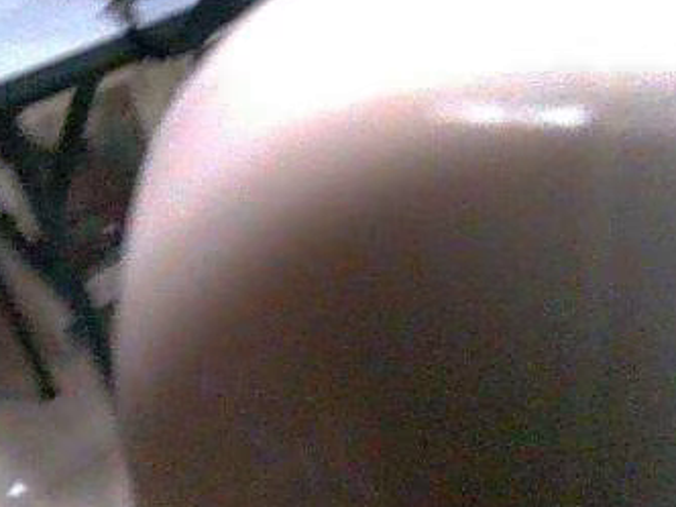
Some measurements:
**How far does pixel column 229, row 440 lie from the point of view of this shot? Report lengths in mm. Number only.**
53

**How far into the scene is pixel column 353, row 503, counting from the camera? Report lengths in mm. Number only.**
50

**Depth reading at pixel column 662, row 182? Report lengths in mm. Number only.**
47

**Say the depth of pixel column 638, row 316. Report lengths in mm. Number only.**
46

**So how far away from us is pixel column 336, row 402 in this picture? Report lengths in mm. Number only.**
49

